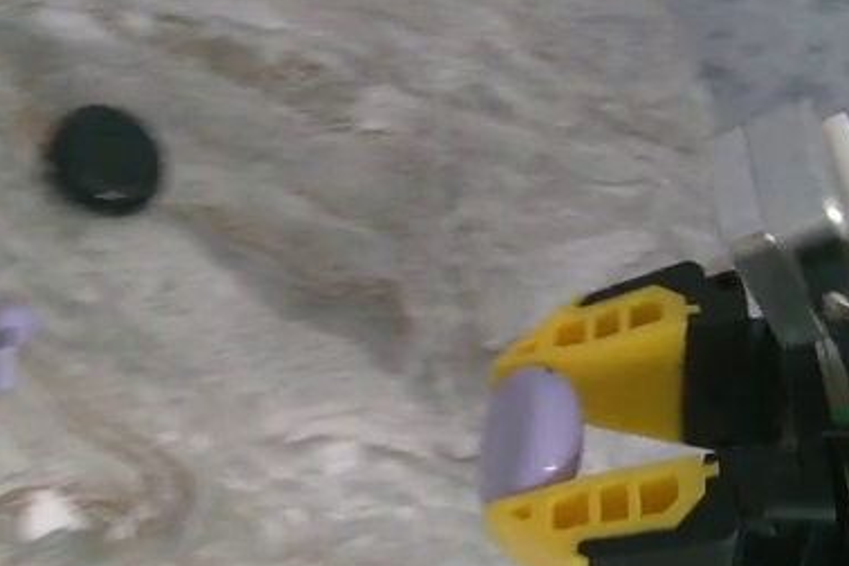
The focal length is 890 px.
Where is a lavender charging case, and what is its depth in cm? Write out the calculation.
Location: (526, 434)
Endpoints: (484, 434), (582, 434)
Span in the image = 582 - 484 = 98 px
True span ~ 3.0 cm
Distance = focal length * true span / span in the image = 890 * 3.0 / 98 = 27.2 cm
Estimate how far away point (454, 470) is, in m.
0.434
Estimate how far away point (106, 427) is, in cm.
34.5
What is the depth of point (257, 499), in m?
0.370
